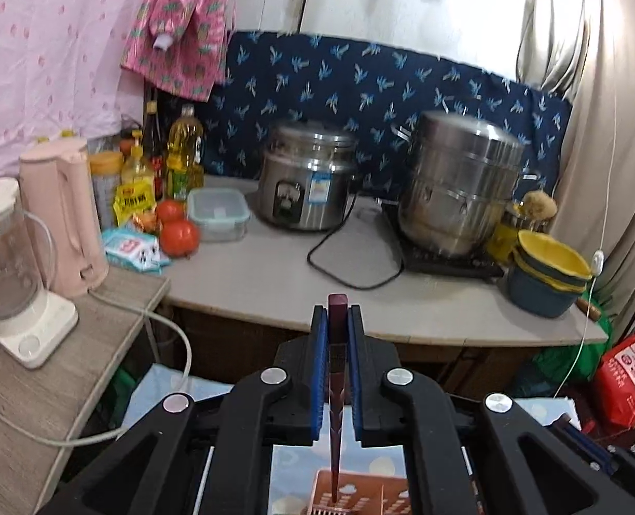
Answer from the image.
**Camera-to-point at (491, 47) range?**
Maybe 82.8 centimeters.

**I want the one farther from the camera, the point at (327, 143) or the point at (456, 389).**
That would be the point at (456, 389).

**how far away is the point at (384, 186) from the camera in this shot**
It's 106.2 centimeters away.

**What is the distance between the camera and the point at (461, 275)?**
Roughly 73.1 centimeters.

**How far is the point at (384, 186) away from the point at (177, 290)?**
Roughly 77.2 centimeters.

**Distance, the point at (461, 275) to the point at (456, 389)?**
My estimate is 39.1 centimeters.

